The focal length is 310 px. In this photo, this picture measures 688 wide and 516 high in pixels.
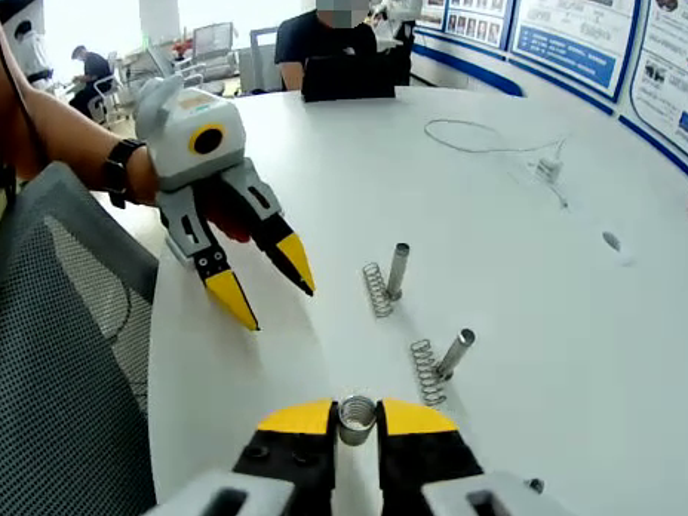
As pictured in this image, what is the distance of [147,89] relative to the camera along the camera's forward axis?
0.168 meters

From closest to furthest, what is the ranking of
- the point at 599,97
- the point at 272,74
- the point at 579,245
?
the point at 579,245 < the point at 272,74 < the point at 599,97

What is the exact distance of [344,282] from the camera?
0.937 ft

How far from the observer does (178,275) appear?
0.935 ft

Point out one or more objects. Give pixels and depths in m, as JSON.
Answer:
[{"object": "black wristwatch", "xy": [117, 163], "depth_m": 0.226}]

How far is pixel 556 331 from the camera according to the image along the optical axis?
0.244 meters

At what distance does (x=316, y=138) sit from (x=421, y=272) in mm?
325

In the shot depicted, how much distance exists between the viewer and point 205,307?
260 mm

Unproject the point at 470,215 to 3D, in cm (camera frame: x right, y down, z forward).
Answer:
(15.7, -5.3, 36.4)

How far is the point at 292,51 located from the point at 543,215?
940mm

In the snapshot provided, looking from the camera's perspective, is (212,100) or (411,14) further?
(411,14)

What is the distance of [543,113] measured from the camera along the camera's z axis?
78.2 centimetres

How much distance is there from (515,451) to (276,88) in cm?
148.1

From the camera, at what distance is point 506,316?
0.846ft

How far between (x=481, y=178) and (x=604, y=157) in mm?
532

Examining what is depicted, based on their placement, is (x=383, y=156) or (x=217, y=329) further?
(x=383, y=156)

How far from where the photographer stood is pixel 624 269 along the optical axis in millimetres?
304

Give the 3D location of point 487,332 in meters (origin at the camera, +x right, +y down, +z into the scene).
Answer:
(0.124, 0.066, 0.247)
